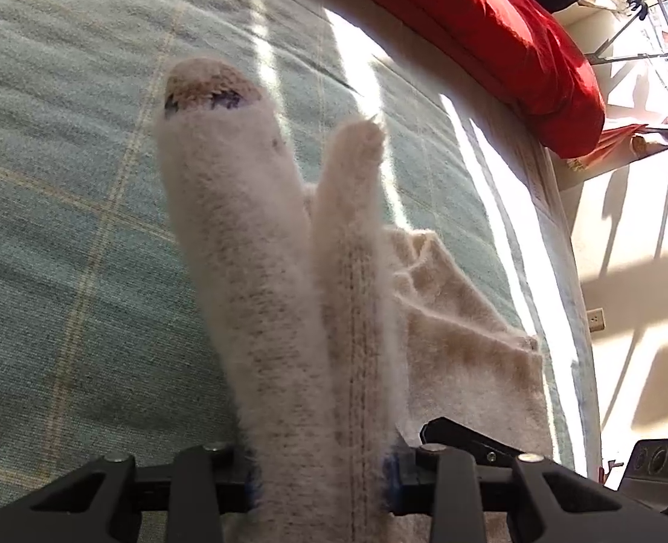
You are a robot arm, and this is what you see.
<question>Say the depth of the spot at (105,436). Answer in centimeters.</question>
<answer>Roughly 18.9 centimeters.</answer>
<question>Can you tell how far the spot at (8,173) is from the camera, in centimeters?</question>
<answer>Around 19.3 centimeters.</answer>
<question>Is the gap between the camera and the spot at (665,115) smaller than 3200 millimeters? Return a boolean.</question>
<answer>true</answer>
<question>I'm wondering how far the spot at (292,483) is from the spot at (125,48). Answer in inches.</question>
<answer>Estimated: 12.3 inches.</answer>
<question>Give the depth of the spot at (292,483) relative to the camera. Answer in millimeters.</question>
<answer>It's roughly 104 millimeters from the lens.</answer>
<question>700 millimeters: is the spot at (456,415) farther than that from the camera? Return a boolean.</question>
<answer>false</answer>
